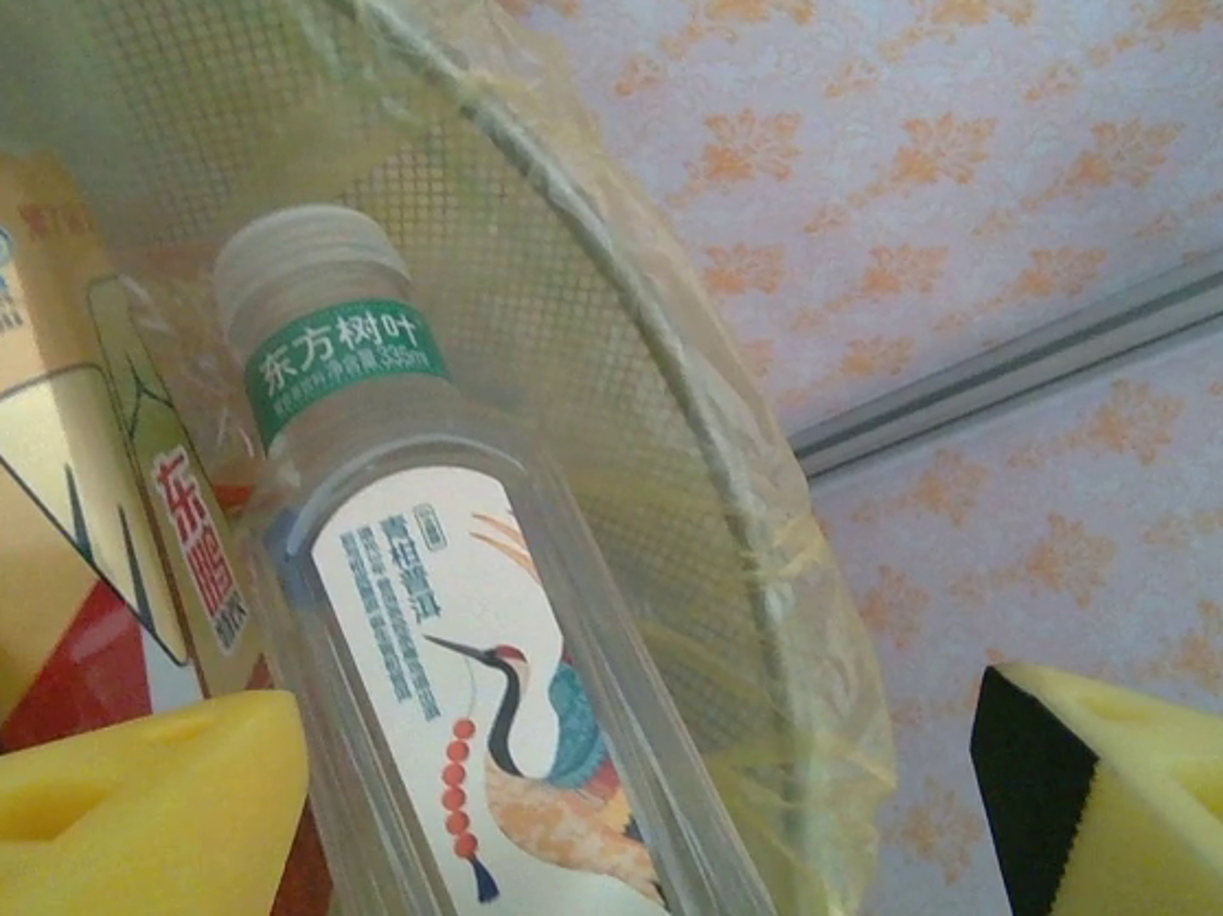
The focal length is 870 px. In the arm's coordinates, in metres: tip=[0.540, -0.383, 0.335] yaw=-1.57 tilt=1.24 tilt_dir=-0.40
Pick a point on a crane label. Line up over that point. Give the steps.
Crane label: at (448, 711)
Where the gripper would land: (389, 771)
Error right in the image ≈ 0.005 m
Error up in the image ≈ 0.008 m
Image right, in the arm's axes = (cos(yaw), sin(yaw)) = (cos(-1.57), sin(-1.57)) = (0.001, -1.000)
Image up, in the arm's axes = (-sin(yaw), cos(yaw)) = (1.000, 0.001)
Move = error right * image right + error up * image up = 0.005 * (0.001, -1.000) + 0.008 * (1.000, 0.001) = (0.008, -0.005) m
New position = tip + move = (0.540, -0.383) + (0.008, -0.005) = (0.548, -0.388) m
Length of the move = sqrt(0.008^2 + (-0.005)^2) = 0.009 m
Lined up before the move (within 0.02 m)? 0.009 < 0.02, so yes
